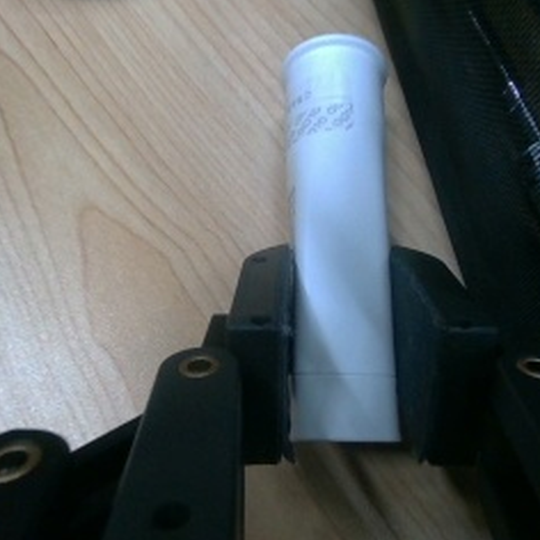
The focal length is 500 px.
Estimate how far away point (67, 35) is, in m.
0.14
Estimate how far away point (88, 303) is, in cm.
11.3
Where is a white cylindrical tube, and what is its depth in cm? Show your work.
Pixel: (335, 69)
Edges: (336, 35), (344, 440)
Size in the image = sqrt((344 - 336)^2 + (440 - 35)^2) = 405 px
Real size ≈ 8.2 cm
Distance = focal length * real size / size in the image = 500 * 8.2 / 405 = 10.1 cm
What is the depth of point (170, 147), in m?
0.13
